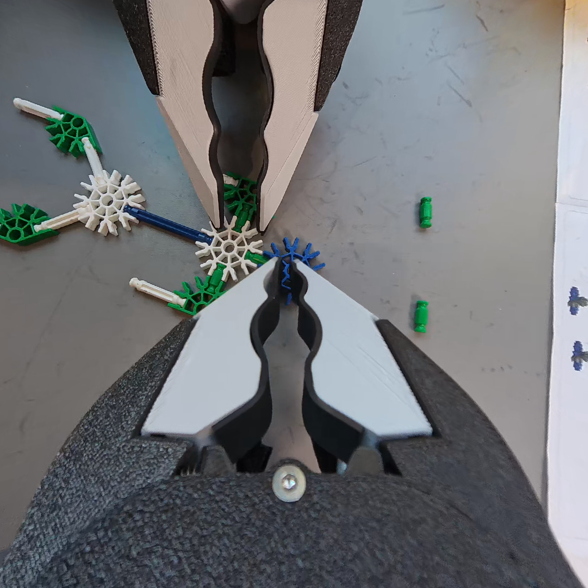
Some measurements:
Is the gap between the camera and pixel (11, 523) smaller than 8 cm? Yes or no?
no
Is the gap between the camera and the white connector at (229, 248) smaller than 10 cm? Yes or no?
no
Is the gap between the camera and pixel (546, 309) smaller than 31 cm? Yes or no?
yes
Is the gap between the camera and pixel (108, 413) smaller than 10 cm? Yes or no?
yes
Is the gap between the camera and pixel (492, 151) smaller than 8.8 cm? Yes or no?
no
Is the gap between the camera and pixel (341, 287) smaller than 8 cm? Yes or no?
no
